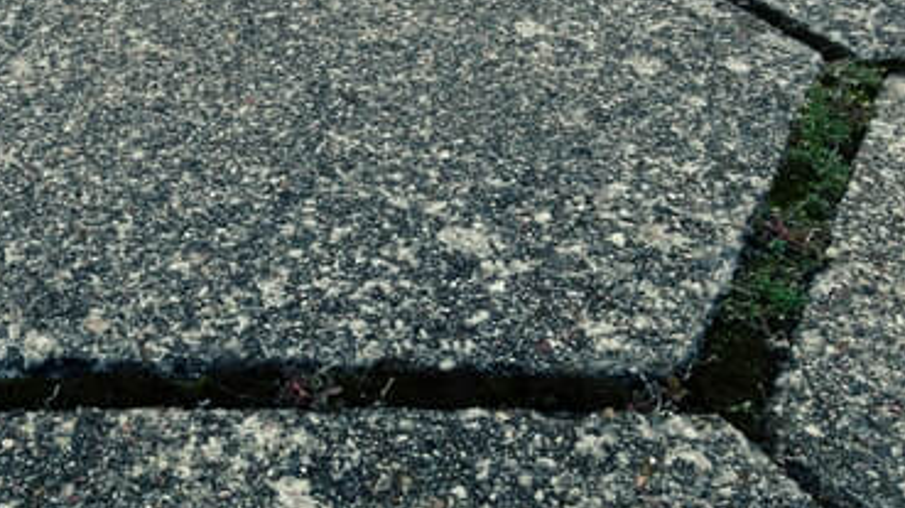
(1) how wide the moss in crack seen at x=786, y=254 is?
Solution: ~2.3 centimeters
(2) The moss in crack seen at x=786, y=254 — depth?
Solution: ~44.7 centimeters
